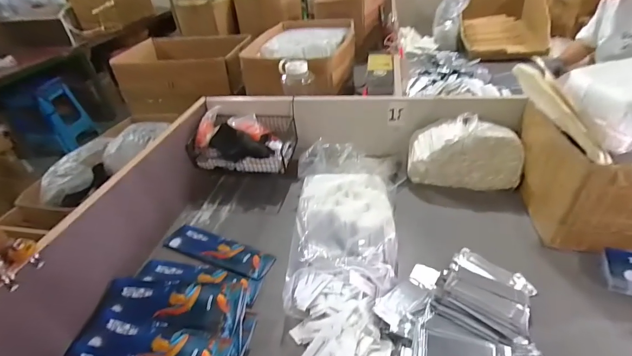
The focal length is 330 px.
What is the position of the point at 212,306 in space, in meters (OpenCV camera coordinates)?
(-0.182, 0.225, 0.588)

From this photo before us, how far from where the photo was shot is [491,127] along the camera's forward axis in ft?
2.677

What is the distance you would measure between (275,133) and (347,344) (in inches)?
23.83

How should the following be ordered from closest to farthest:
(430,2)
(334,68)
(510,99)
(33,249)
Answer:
(33,249) < (510,99) < (334,68) < (430,2)

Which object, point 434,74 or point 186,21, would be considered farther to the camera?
point 186,21

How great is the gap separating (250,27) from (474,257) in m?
1.608

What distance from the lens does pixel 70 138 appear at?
2.398m

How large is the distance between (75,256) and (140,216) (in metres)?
0.193

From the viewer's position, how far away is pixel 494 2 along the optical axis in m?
1.785

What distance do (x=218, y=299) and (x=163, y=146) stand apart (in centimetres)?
42.9

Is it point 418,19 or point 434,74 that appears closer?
point 434,74

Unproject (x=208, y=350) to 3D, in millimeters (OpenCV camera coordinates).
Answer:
(-177, 284, 550)

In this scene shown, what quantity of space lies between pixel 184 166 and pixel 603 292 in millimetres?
962

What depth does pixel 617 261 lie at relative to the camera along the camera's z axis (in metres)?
0.621

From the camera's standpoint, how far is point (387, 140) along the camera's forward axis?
3.034 ft

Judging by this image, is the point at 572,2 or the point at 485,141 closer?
the point at 485,141

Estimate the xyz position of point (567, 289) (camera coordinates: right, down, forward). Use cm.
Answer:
(46.2, 20.5, 61.4)

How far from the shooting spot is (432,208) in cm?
82.7

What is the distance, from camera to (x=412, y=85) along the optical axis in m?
1.327

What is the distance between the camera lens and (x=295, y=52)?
4.153 ft

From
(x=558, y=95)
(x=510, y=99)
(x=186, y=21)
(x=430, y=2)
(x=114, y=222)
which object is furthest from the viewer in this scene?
(x=430, y=2)

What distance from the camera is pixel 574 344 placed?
1.769 feet

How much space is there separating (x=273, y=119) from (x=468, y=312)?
2.195 ft
